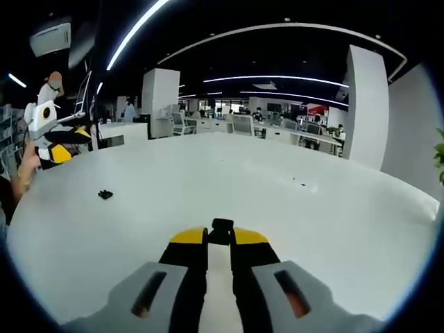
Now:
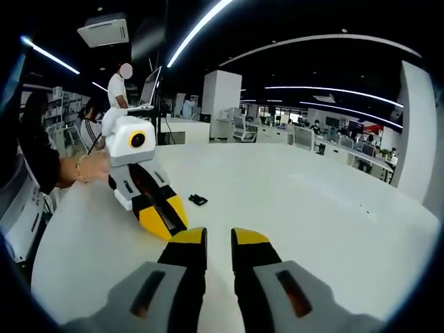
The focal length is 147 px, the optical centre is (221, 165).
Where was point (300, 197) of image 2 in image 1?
[214, 179]
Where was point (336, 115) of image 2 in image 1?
[278, 101]
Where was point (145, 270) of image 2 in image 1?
on the gripper
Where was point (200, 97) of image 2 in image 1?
[139, 98]
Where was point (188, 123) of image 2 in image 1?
[126, 126]
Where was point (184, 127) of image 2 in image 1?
[122, 130]
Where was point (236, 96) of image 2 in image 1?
[175, 93]
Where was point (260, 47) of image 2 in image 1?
[199, 41]
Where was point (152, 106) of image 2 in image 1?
[83, 113]
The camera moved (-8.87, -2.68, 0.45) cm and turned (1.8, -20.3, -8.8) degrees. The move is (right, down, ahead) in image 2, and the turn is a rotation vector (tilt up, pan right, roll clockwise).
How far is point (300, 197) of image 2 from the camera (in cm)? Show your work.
In image 1: (214, 179)
Lens distortion: too large to triangulate
Depth ≈ 28.7 cm
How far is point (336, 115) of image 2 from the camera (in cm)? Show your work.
In image 1: (278, 101)
Lens distortion: too large to triangulate
Depth ≈ 352.8 cm
